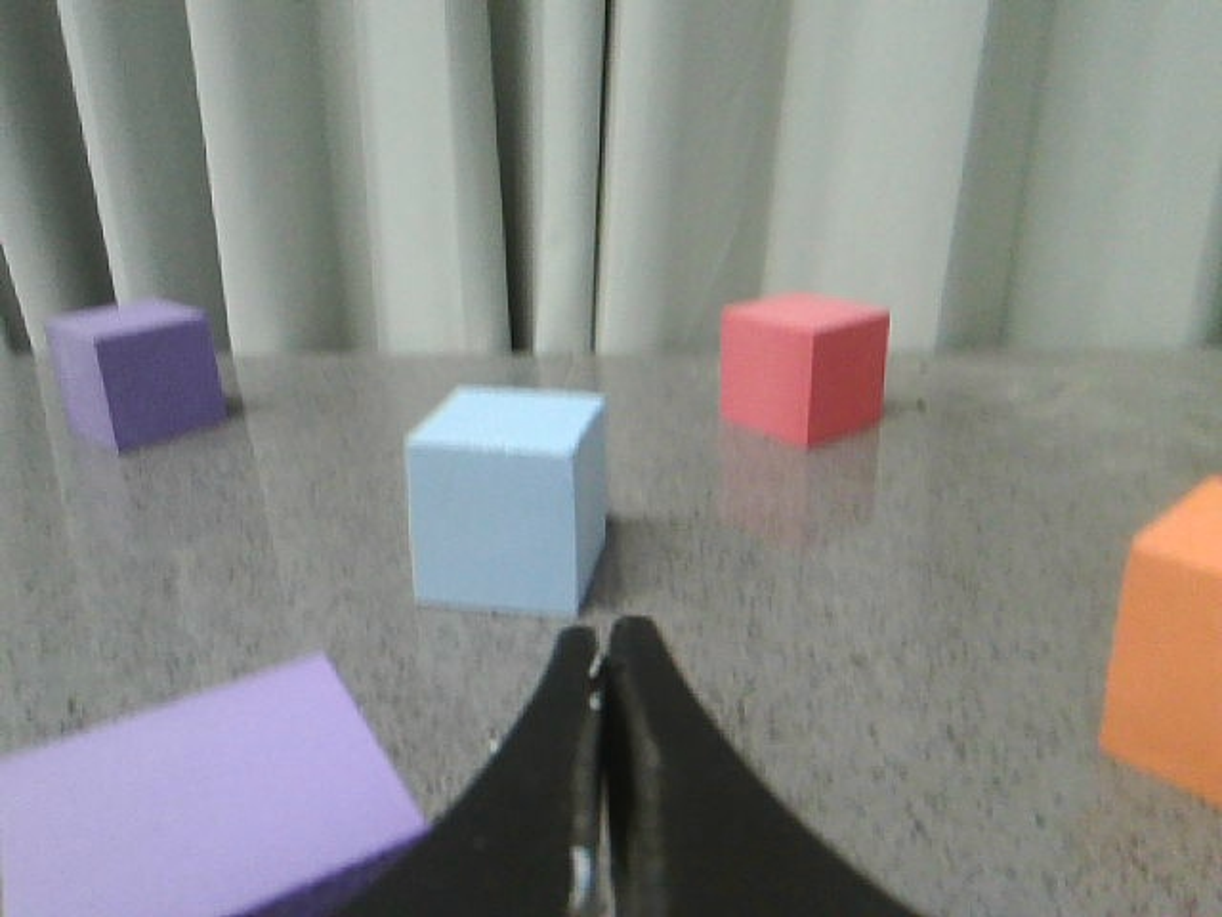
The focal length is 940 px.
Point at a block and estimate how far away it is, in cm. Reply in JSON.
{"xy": [506, 463], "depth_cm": 31.4}
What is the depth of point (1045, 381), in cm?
56.4
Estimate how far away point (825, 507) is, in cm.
40.6
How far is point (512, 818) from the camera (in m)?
0.074
